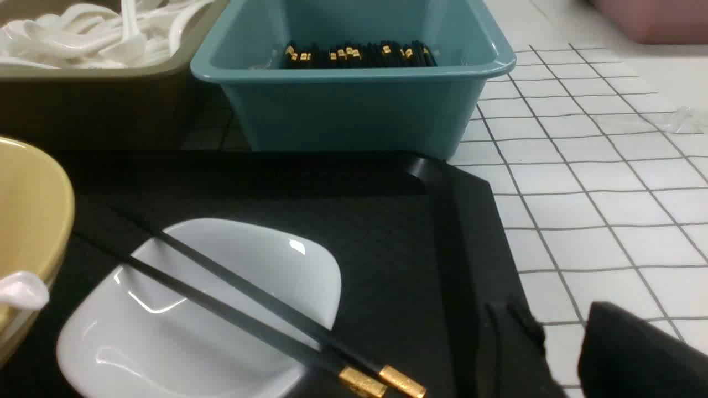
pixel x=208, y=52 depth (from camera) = 37.8cm.
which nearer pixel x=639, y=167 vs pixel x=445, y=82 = Pixel x=445, y=82.
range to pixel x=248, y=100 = 37.5cm.
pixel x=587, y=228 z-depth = 37.0cm.
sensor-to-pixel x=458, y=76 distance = 34.4cm.
